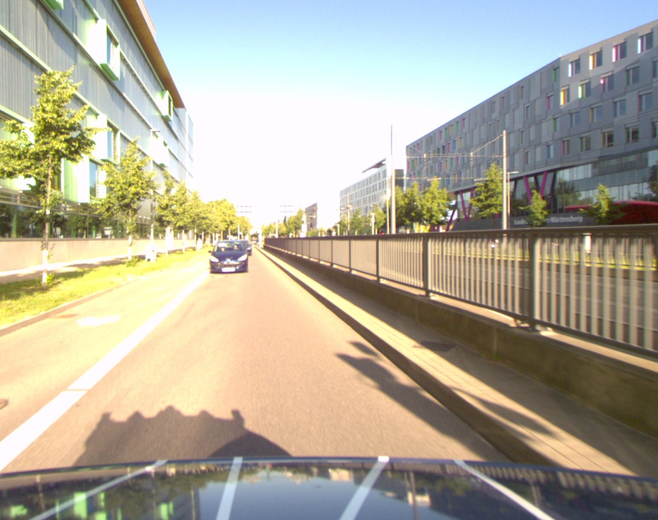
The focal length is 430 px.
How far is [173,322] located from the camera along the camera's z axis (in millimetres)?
8455

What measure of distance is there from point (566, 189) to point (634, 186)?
350 inches

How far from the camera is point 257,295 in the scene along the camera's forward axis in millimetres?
12206

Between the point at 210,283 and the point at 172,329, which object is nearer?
the point at 172,329

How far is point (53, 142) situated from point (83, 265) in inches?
476

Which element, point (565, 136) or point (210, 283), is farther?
point (565, 136)

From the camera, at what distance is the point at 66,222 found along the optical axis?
31.8m

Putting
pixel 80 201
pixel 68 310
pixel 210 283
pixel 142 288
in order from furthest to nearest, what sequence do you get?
1. pixel 80 201
2. pixel 210 283
3. pixel 142 288
4. pixel 68 310

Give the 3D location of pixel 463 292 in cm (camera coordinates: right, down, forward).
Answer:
(158, 40, 597)

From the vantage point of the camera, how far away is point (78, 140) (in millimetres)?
12557

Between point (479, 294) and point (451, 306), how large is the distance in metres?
0.45

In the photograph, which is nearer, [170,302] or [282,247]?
[170,302]

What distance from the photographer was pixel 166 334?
7332 mm

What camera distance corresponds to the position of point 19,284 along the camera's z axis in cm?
1281

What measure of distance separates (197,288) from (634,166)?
63.4 metres

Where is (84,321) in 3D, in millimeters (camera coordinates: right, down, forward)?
(-5372, 1355, 8496)

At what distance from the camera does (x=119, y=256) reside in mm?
31032

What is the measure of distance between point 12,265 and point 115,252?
1598 cm

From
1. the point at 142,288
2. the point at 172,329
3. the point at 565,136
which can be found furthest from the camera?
the point at 565,136

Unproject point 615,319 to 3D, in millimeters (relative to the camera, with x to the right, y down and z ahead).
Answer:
(7784, 1637, 14374)

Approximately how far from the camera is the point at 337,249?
1355 centimetres

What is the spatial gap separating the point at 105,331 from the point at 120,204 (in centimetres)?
1610

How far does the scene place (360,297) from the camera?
403 inches
